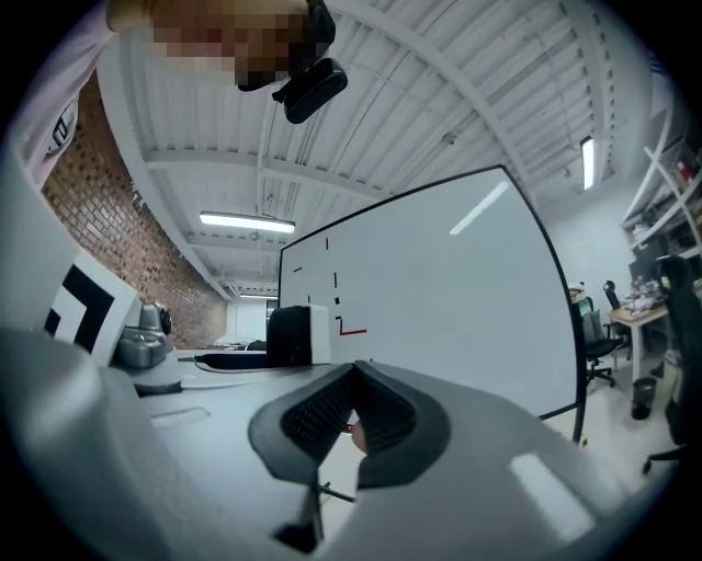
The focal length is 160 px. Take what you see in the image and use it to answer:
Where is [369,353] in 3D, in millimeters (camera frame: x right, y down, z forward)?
(58, 263, 557)

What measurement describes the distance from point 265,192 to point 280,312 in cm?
231.0

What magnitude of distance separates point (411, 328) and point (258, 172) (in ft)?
6.027

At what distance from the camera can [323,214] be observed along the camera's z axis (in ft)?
7.879

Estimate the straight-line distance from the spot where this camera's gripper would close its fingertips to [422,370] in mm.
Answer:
475

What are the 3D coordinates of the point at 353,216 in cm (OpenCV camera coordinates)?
(0.5, -29.7, 74.4)

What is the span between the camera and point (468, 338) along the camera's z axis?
41.6 cm

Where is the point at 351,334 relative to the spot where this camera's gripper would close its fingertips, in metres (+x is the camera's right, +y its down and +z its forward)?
(0.003, 0.157, 0.502)

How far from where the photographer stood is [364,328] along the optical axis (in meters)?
0.590

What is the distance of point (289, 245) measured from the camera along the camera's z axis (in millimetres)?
937

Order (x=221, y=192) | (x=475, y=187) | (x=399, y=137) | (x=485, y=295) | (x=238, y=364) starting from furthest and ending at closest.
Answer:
(x=221, y=192) > (x=399, y=137) > (x=475, y=187) > (x=485, y=295) > (x=238, y=364)

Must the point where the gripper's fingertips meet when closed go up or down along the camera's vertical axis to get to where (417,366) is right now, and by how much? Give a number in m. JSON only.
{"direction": "down", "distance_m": 0.222}

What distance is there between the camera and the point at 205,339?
2.818m

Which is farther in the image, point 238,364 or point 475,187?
point 475,187

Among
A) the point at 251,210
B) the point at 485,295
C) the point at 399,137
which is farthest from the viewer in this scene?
the point at 251,210

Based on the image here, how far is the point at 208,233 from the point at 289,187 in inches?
72.85

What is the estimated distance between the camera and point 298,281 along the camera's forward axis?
817 millimetres

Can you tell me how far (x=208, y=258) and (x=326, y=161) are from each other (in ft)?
10.462

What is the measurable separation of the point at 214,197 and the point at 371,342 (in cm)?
258.9

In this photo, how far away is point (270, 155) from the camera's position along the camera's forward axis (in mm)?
1390

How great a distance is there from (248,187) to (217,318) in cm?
356.3

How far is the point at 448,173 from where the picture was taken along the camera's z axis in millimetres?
1793

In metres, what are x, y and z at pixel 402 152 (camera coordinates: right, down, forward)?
(0.553, -1.426, 1.546)

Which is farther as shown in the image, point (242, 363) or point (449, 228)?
point (449, 228)

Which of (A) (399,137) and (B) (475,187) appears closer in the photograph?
(B) (475,187)

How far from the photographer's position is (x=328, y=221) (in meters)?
2.580

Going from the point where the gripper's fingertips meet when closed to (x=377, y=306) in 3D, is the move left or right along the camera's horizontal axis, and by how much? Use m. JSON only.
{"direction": "right", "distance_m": 0.098}
